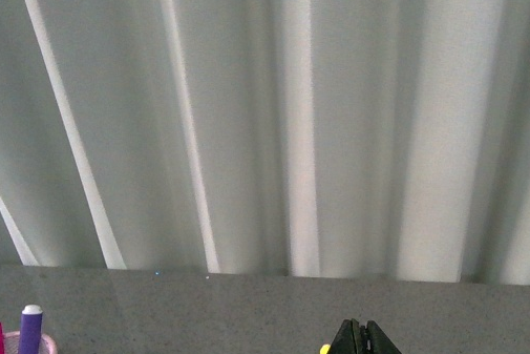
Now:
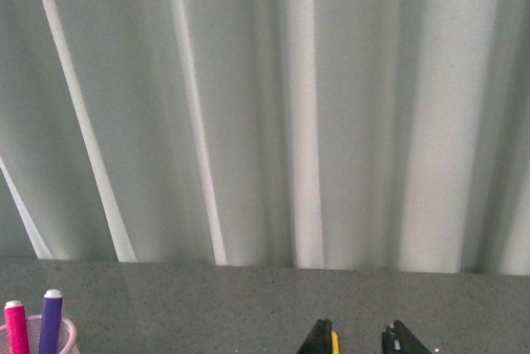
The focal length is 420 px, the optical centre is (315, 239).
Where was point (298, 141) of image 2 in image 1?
[294, 145]
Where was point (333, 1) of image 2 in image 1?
[331, 0]
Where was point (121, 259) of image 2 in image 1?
[109, 266]
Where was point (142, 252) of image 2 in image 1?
[131, 259]
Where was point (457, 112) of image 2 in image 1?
[459, 118]
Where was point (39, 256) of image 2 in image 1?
[24, 263]
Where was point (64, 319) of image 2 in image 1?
[44, 336]
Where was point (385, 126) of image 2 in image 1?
[384, 130]
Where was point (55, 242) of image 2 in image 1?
[40, 247]
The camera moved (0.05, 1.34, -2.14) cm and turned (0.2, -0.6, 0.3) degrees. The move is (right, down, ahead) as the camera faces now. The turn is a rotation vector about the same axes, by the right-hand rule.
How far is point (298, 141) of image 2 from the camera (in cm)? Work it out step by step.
Same point in image 1: (294, 145)
Lens distortion: small
Corrected for the turn = (294, 145) rotated by (-0.2, 0.6, -0.3) degrees = (298, 147)
Shift in y = 147 - 141 = 6 px, too small to triangulate
Depth ≈ 55.4 cm
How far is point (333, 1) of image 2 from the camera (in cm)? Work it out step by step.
Same point in image 1: (331, 0)
Lens distortion: small
Corrected for the turn = (331, 0) rotated by (-0.2, 0.6, -0.3) degrees = (334, 2)
Shift in x = 334 - 333 = 1 px, too small to triangulate
Depth ≈ 45.9 cm
